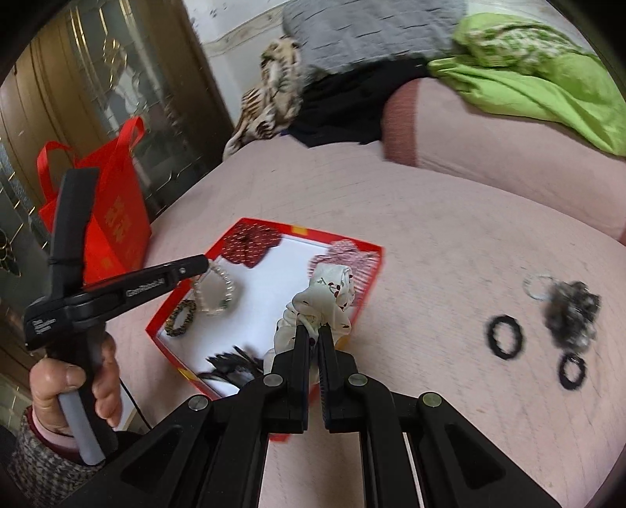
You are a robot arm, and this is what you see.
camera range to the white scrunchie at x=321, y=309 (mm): 134
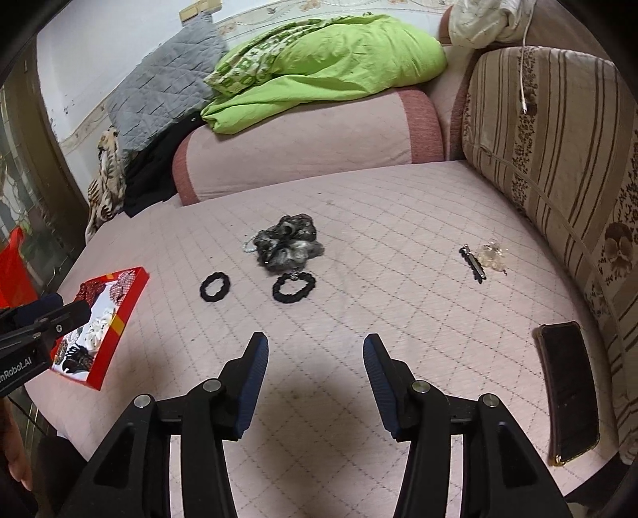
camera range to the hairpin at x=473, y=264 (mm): 278
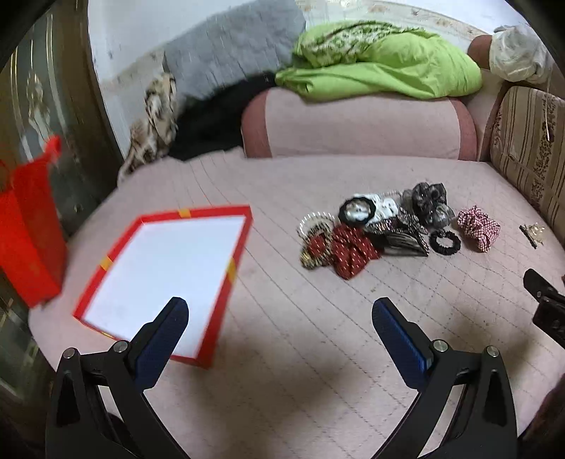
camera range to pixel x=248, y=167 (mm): 611
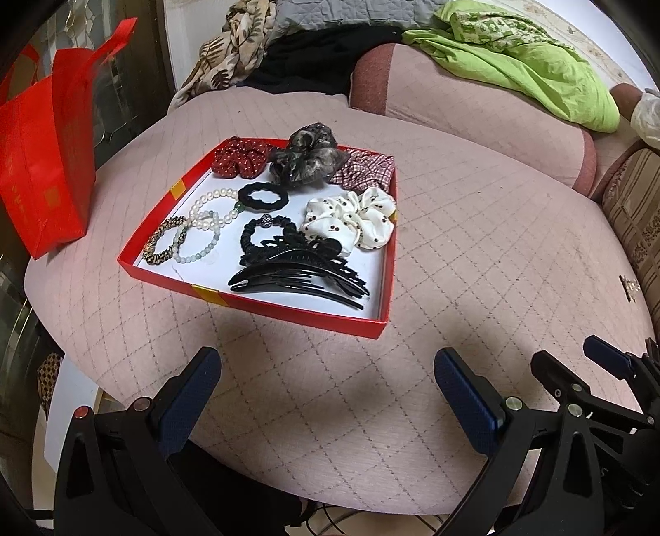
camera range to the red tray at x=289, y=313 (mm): 189
